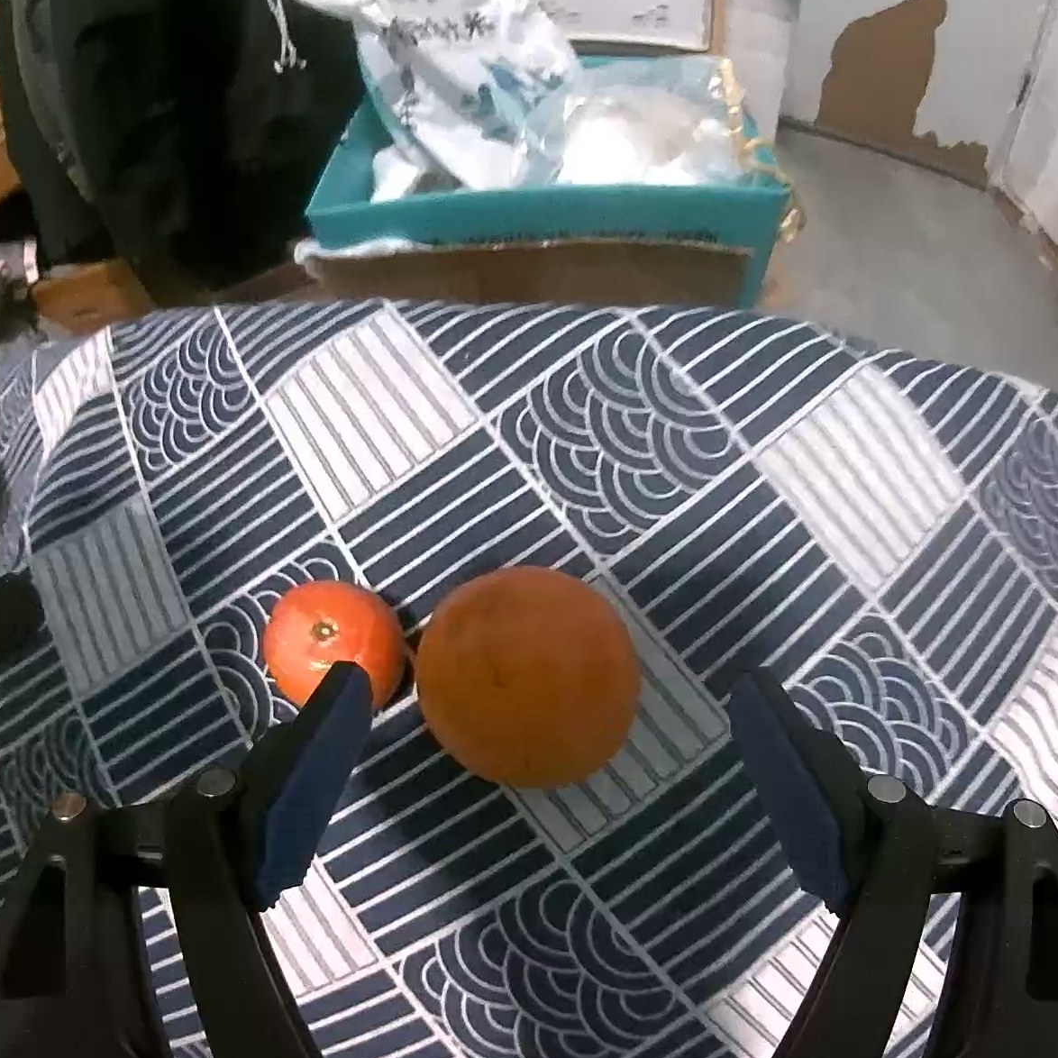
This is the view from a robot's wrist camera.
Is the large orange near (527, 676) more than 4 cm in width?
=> yes
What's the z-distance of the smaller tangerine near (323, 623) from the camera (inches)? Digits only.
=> 5.9
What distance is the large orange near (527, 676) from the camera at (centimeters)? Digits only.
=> 13.2
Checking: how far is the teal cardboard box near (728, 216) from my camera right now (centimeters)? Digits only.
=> 32.5
